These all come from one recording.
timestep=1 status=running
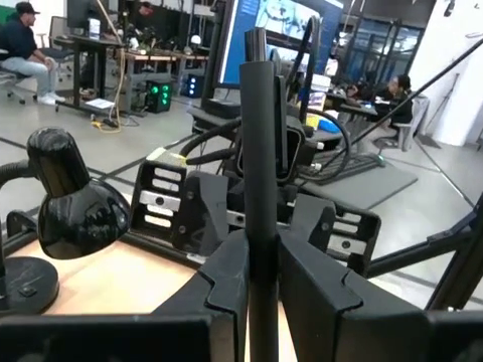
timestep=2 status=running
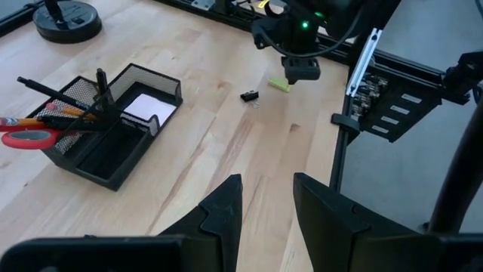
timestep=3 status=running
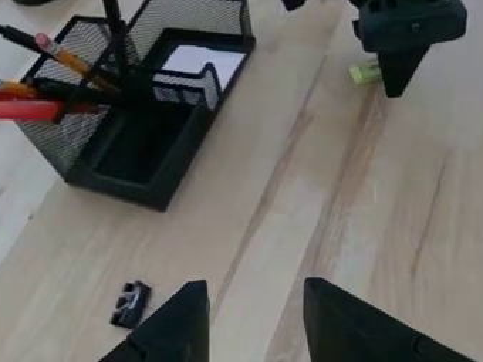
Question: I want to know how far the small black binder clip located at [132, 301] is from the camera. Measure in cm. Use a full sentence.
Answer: The distance from the camera to the small black binder clip located at [132, 301] comes out to 32 centimeters.

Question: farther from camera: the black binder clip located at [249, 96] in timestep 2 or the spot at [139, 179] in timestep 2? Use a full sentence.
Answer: Of the black binder clip located at [249, 96] in timestep 2 and the spot at [139, 179] in timestep 2, the more distant from the viewpoint is the black binder clip located at [249, 96] in timestep 2.

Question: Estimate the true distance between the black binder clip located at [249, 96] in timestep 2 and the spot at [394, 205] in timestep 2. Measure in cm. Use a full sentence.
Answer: The estimated distance from the spot at [394, 205] in timestep 2 to the black binder clip located at [249, 96] in timestep 2 is 129 centimeters.

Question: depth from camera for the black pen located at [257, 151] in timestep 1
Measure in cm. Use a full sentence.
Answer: The black pen located at [257, 151] in timestep 1 is at a depth of 10 centimeters.

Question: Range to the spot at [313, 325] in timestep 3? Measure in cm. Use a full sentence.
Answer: From the lens, the spot at [313, 325] in timestep 3 is about 10 centimeters away.

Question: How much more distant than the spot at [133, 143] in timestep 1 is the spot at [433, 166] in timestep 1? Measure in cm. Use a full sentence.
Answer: The spot at [433, 166] in timestep 1 sits deeper in the scene than the spot at [133, 143] in timestep 1, by 142 centimeters.

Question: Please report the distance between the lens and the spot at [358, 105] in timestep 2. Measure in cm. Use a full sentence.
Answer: The camera is separated from the spot at [358, 105] in timestep 2 by 71 centimeters.

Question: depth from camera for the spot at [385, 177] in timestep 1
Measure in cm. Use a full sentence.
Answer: The range from the camera to the spot at [385, 177] in timestep 1 is 133 centimeters.

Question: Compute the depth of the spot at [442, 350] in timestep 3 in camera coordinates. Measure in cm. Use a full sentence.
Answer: Measured from the camera, the spot at [442, 350] in timestep 3 is 7 centimeters away.

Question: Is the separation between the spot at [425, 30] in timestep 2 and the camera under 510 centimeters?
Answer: Yes.

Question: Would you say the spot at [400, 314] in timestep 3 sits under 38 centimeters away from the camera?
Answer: Yes.

